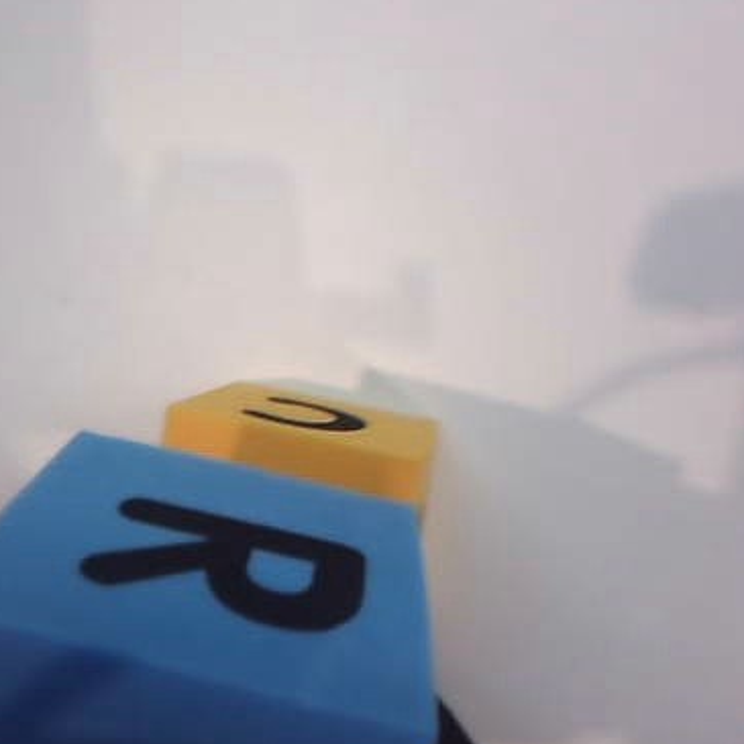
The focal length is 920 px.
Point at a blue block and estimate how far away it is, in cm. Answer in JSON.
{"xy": [184, 657], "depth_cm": 8.5}
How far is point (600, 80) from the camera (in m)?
0.200
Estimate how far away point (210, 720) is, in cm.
8.4
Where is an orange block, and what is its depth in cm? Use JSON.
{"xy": [304, 437], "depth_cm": 17.4}
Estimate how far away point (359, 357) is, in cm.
21.7
